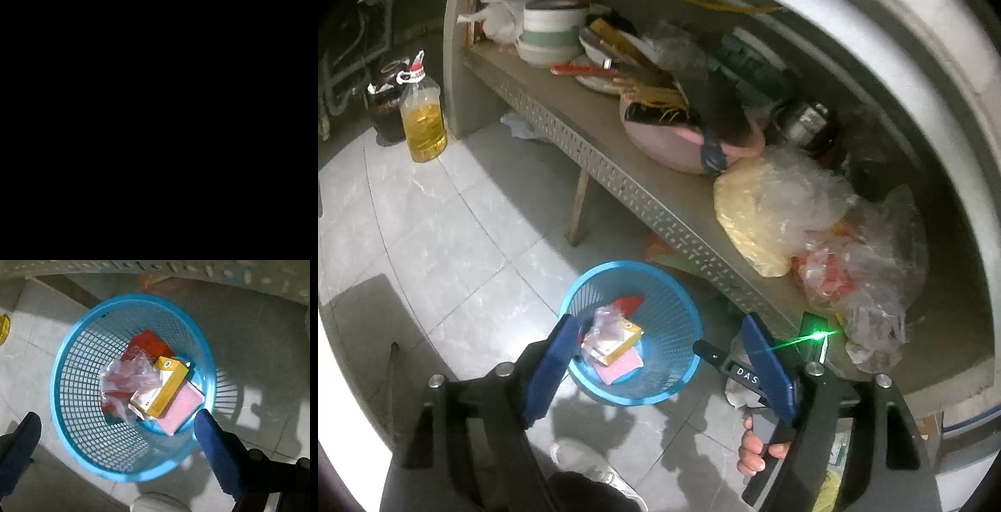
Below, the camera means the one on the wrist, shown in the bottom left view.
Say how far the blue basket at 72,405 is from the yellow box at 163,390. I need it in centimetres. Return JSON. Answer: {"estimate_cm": 15.8}
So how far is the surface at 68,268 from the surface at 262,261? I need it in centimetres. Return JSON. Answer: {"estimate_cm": 16.0}
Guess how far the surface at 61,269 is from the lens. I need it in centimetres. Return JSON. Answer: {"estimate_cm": 15.7}
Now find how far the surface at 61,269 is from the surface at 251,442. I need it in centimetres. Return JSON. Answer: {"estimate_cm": 40.3}
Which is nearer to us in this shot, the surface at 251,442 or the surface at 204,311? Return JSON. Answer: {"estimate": "surface at 251,442"}
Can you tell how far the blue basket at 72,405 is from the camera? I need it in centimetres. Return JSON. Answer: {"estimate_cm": 31.9}
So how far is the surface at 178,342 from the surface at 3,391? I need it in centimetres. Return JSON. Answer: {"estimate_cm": 82.1}
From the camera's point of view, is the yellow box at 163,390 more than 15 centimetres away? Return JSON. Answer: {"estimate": true}
